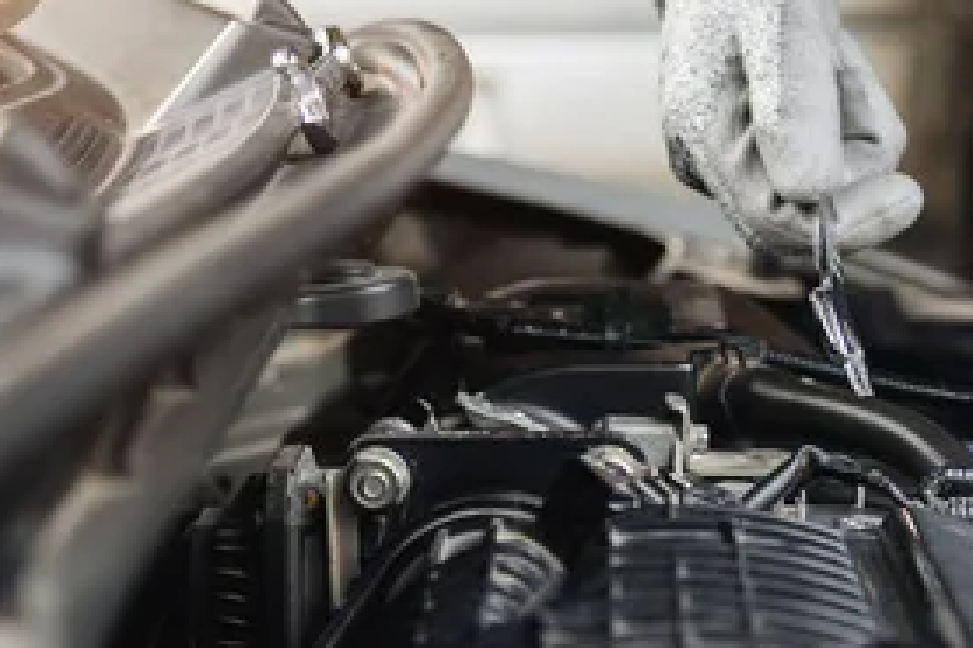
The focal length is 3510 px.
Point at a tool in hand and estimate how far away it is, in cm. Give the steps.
Position in the image: (838, 309)
Edge pixels: (817, 208), (859, 397)
Apparent size = √((859 − 817)² + (397 − 208)²) = 194 px
Physical size ≈ 7.1 cm
Depth = focal length × physical size / apparent size = 3510 × 7.1 / 194 = 128.5 cm
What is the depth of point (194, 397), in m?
0.950
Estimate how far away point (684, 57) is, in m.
1.297
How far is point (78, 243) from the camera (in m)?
0.887
